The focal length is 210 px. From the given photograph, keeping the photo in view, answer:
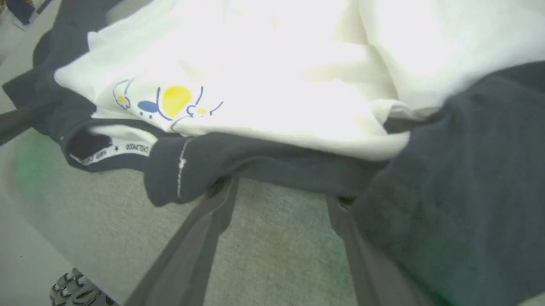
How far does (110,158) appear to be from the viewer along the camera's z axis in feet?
0.567

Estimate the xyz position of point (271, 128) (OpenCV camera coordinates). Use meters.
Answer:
(0.000, -0.012, 0.106)

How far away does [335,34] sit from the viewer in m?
0.128

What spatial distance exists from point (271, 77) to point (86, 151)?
0.173m

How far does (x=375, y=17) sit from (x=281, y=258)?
145mm

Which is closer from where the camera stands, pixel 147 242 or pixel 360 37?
pixel 360 37

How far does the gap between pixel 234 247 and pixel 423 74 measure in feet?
0.467

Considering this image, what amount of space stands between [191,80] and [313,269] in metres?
0.145

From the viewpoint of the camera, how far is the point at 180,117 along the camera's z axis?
142mm

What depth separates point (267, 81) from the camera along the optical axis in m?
0.134

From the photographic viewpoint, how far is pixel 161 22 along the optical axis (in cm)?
18.5

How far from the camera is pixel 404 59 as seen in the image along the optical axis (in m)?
0.104

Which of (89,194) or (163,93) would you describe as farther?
(89,194)

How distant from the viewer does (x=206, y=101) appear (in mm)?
144

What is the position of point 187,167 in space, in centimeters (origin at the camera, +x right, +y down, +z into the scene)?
(-4.0, 0.8, 10.1)

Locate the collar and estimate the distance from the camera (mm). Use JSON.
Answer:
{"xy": [127, 147], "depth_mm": 169}

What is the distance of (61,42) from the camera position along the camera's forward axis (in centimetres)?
20.6

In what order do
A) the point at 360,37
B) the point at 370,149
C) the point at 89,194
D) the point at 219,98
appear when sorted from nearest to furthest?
the point at 370,149 → the point at 360,37 → the point at 219,98 → the point at 89,194
